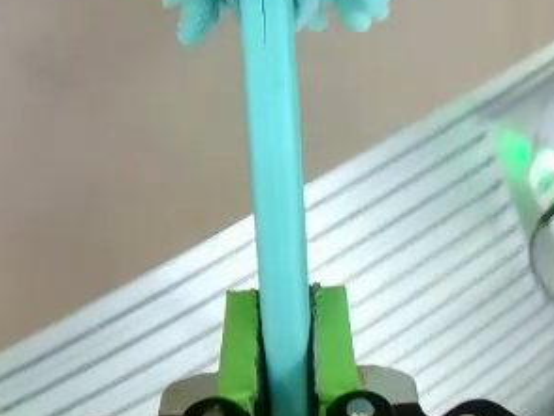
Which one is more in the foreground, the spot at pixel (195, 142) or the spot at pixel (481, 343)? the spot at pixel (195, 142)
Give a pixel on a handle, and its distance along the optical axis in cm. (281, 217), 12.6 cm
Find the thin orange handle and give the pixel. I can't tell, because I don't see any thin orange handle.
What is the distance between the spot at pixel (496, 140) and the spot at pixel (189, 164), measured point to point? about 39.3 cm
